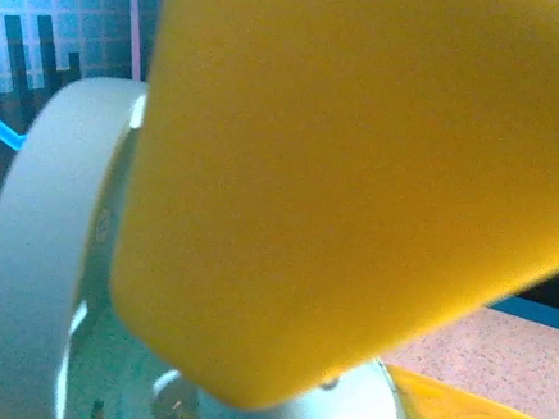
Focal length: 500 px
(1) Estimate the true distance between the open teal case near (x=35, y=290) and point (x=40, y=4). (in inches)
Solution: Around 25.6 inches, point to point.
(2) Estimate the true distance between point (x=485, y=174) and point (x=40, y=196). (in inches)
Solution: Just about 1.3 inches.
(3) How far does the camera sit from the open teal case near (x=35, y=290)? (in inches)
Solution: Somewhere near 1.5 inches.
